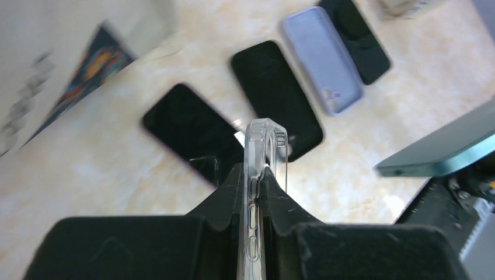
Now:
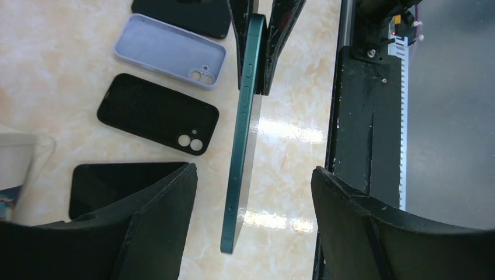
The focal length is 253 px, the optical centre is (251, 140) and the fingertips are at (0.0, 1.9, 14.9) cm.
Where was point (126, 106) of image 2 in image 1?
[257, 70]
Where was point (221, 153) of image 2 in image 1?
[298, 173]
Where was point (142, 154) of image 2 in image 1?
[237, 120]
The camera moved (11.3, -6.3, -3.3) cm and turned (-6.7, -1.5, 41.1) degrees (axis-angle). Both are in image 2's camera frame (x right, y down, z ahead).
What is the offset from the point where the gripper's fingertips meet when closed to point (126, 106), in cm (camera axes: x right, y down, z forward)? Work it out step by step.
In image 1: (257, 70)
Lens distortion: small
With the camera's turn undone = (257, 70) rotated by (6.7, 1.5, -41.1) degrees = (204, 51)
Disparity in x = 204 − 126 = 78 px
Pixels from centre = 204 − 251 = -47 px
Depth = (focal length × move right − pixels from centre × move ahead) ÷ disparity = (253 × 11.3 − (-47) × (-3.3)) ÷ 78 = (2858.9 − 155.1) ÷ 78 = 2703.8 ÷ 78 = 34.7 cm
Right of the camera = (x − centre x) × depth ÷ focal length = (126 − 251) × 34.7 ÷ 253 = -17.1 cm
Down from the camera = (y − centre y) × depth ÷ focal length = (106 − 140) × 34.7 ÷ 253 = -4.7 cm
Offset = (right, down, depth) − fingertips = (-17.1, -4.7, 34.7) − (0.0, 1.9, 14.9) = (-17.1, -6.6, 19.8) cm
Would closing now pinch that exact spot? no
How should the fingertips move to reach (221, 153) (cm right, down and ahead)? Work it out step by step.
In image 1: (298, 173)
Lens distortion: small
With the camera's turn undone = (298, 173) rotated by (6.7, 1.5, -41.1) degrees = (304, 104)
Disparity in x = 304 − 221 = 83 px
Pixels from centre = 304 − 251 = 53 px
Depth = (focal length × move right − pixels from centre × move ahead) ÷ disparity = (253 × 11.3 − 53 × (-3.3)) ÷ 83 = (2858.9 − (-174.9)) ÷ 83 = 3033.8 ÷ 83 = 36.6 cm
Right of the camera = (x − centre x) × depth ÷ focal length = (221 − 251) × 36.6 ÷ 253 = -4.3 cm
Down from the camera = (y − centre y) × depth ÷ focal length = (153 − 140) × 36.6 ÷ 253 = 1.9 cm
Offset = (right, down, depth) − fingertips = (-4.3, 1.9, 36.6) − (0.0, 1.9, 14.9) = (-4.3, 0.0, 21.7) cm
Would closing now pinch that exact spot? no
